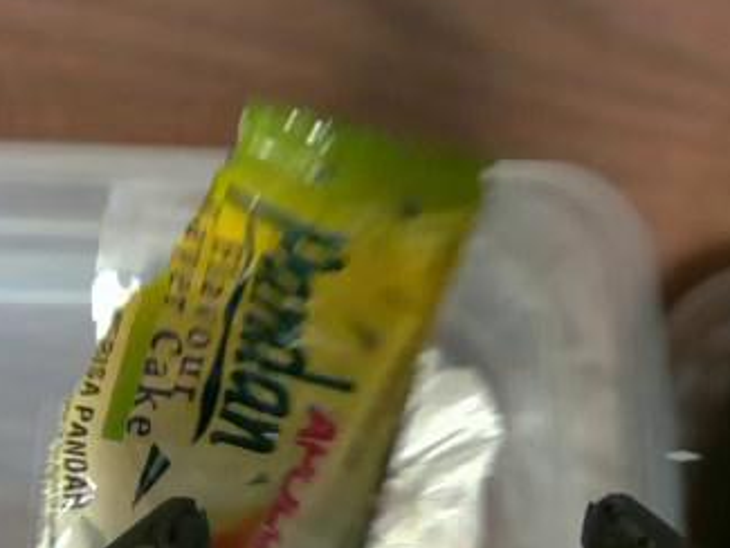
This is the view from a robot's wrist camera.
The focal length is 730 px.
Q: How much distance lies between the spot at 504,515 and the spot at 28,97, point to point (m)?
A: about 0.21 metres
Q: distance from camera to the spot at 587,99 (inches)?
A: about 10 inches
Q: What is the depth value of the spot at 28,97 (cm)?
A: about 25 centimetres
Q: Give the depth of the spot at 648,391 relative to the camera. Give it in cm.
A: about 23 centimetres
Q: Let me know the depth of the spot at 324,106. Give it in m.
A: about 0.26 metres
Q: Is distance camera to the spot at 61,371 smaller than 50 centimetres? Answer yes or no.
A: yes
